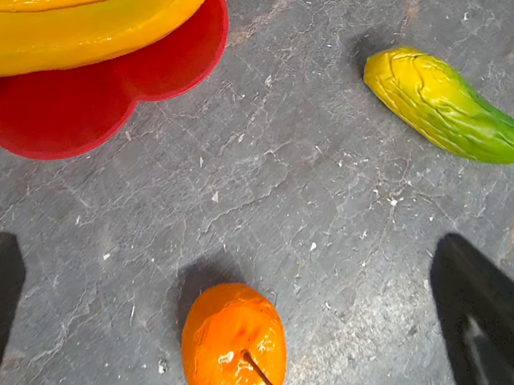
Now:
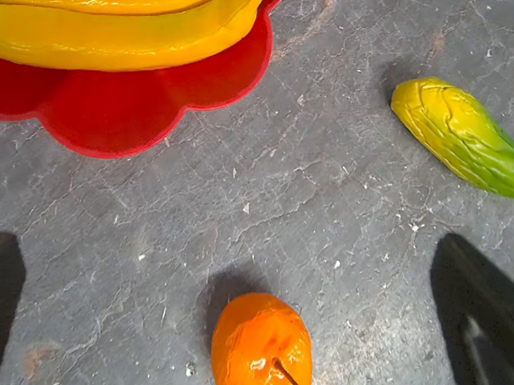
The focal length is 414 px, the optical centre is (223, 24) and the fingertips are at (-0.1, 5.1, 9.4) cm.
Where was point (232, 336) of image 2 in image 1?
[199, 331]
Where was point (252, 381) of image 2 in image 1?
[220, 375]
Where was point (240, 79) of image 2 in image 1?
[198, 64]
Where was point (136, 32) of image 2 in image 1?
[86, 21]
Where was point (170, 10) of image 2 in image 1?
out of view
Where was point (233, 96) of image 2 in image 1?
[189, 82]
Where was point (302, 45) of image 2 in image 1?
[268, 24]
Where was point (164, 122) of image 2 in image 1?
[117, 116]
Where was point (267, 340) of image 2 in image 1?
[235, 332]
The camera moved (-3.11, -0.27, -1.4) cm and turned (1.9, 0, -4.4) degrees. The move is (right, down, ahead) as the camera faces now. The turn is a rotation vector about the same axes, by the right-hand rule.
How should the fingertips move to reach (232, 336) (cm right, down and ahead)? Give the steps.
Match in image 1: (199, 331)
Lens distortion: small
Corrected for the turn = (199, 331) rotated by (-1.9, 0, 4.4) degrees = (174, 350)
Parallax in x = 174 - 232 = -58 px
Pixels from centre = 174 - 223 = -49 px
Depth = (focal length · move right - pixels from centre · move ahead) / parallax = (414 · (-3.11) - (-49) · (-1.4)) / (-58) = (-1287.54 - 68.6) / (-58) = -1356.14 / (-58) = 23.4 cm
Right of the camera ≈ 0.5 cm
Down from the camera ≈ 16.5 cm
Offset = (right, down, depth) - fingertips = (0.5, 16.5, 23.4) - (-0.1, 5.1, 9.4) = (0.6, 11.4, 14.0) cm
Would closing now pinch that exact spot? no
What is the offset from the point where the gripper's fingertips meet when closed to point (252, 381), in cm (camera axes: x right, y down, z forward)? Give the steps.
Match in image 1: (220, 375)
Lens distortion: small
Corrected for the turn = (220, 375) rotated by (-1.9, 0, 4.4) degrees = (192, 398)
Parallax in x = 192 - 252 = -60 px
Pixels from centre = 192 - 223 = -31 px
Depth = (focal length · move right - pixels from centre · move ahead) / parallax = (414 · (-3.11) - (-31) · (-1.4)) / (-60) = (-1287.54 - 43.4) / (-60) = -1330.94 / (-60) = 22.2 cm
Right of the camera ≈ 1.5 cm
Down from the camera ≈ 18.0 cm
Offset = (right, down, depth) - fingertips = (1.5, 18.0, 22.2) - (-0.1, 5.1, 9.4) = (1.6, 12.9, 12.8) cm
Would closing now pinch that exact spot? no
